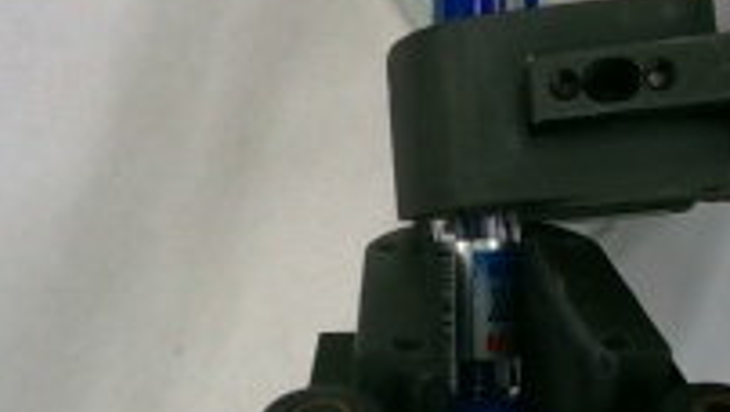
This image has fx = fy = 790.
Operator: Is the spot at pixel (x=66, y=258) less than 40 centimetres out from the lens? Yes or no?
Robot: Yes.
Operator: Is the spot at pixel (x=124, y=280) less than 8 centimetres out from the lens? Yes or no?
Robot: No.
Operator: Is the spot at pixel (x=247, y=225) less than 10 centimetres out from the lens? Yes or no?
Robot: No.
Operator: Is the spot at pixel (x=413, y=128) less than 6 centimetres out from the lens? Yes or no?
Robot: No.
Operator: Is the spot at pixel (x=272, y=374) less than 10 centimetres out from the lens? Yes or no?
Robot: No.
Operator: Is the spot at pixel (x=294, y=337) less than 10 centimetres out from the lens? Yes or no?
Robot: No.
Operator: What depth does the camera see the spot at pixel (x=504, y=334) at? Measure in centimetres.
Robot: The depth is 8.7 centimetres.
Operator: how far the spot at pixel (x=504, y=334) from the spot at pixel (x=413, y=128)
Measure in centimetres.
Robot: ~2.5 centimetres
